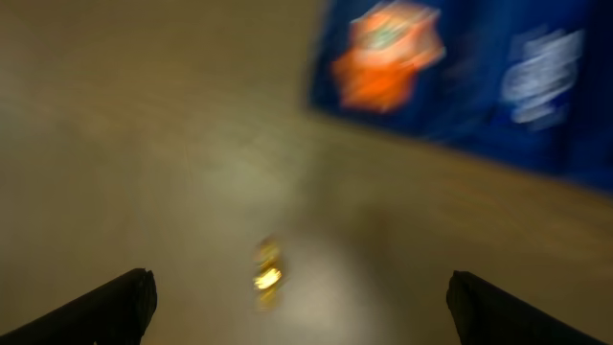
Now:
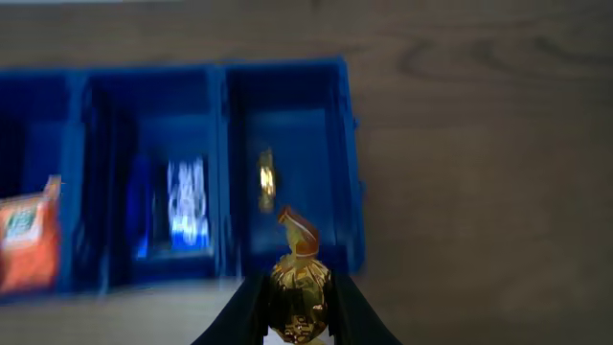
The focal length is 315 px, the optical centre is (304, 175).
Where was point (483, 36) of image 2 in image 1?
out of view
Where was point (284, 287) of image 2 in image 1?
on the gripper
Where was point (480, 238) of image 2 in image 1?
out of view
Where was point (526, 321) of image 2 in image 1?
out of view
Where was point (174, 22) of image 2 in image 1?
out of view
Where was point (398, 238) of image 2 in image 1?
out of view
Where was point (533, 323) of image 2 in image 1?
out of view
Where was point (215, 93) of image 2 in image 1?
out of view
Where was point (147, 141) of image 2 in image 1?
out of view
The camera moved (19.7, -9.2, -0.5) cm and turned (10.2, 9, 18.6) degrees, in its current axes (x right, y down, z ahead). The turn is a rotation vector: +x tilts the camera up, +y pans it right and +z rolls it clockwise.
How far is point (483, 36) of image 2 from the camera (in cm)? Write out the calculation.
Match in image 1: out of view, so can't triangulate
Depth: about 35.2 cm
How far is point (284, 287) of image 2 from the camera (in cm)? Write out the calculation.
Match in image 1: it moves with the camera, so can't triangulate
Depth: about 8.6 cm
